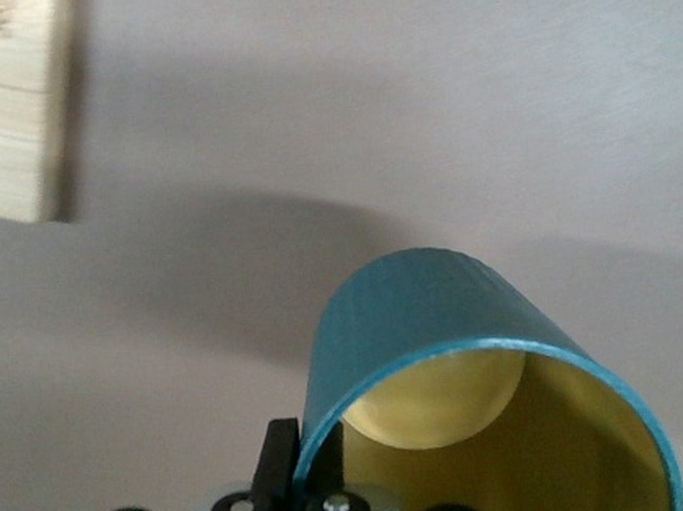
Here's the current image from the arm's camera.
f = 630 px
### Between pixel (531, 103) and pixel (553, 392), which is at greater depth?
pixel (531, 103)

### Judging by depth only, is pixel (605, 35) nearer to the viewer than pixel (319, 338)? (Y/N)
N

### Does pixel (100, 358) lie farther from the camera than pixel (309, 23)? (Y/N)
Y

